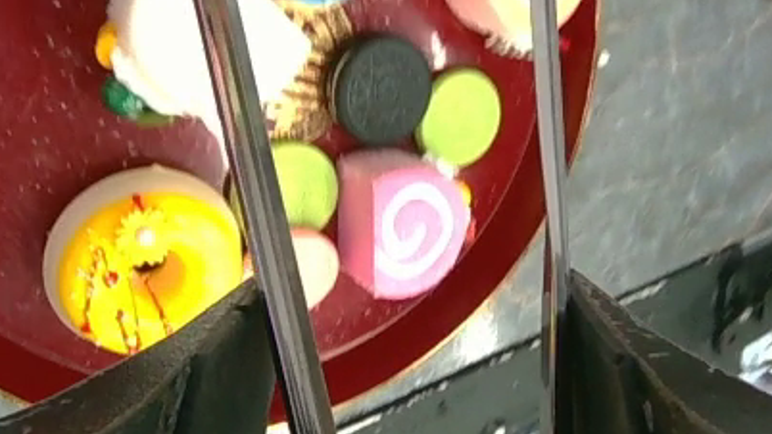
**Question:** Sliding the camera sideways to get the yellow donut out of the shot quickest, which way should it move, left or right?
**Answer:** right

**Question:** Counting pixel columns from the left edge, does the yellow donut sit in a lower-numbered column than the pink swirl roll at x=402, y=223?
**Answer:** yes

